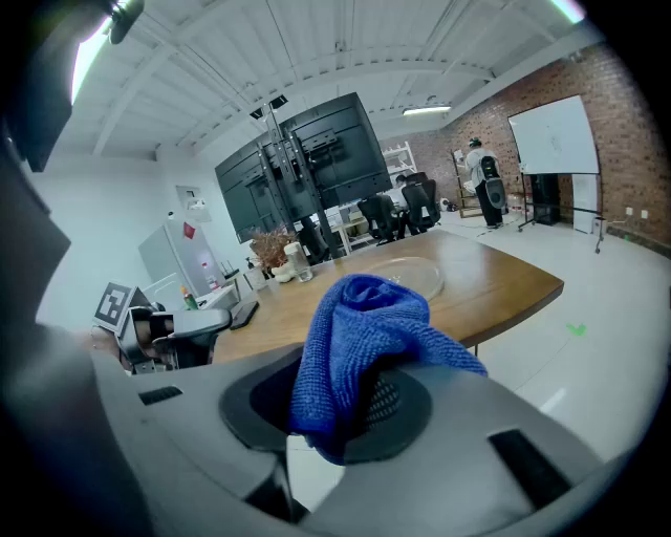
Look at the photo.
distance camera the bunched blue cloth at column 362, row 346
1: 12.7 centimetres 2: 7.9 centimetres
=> 2: 7.9 centimetres
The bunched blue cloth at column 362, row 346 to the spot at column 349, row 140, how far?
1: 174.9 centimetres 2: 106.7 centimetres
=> 2: 106.7 centimetres
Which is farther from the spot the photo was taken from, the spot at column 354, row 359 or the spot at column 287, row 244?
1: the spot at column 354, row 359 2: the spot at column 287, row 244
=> 2: the spot at column 287, row 244
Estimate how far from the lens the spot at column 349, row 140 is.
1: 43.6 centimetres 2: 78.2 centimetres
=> 2: 78.2 centimetres
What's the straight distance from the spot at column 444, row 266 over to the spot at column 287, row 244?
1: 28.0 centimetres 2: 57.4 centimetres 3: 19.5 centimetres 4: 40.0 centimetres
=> 2: 57.4 centimetres
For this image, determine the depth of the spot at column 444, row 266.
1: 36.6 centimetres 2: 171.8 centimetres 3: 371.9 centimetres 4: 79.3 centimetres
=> 1: 36.6 centimetres
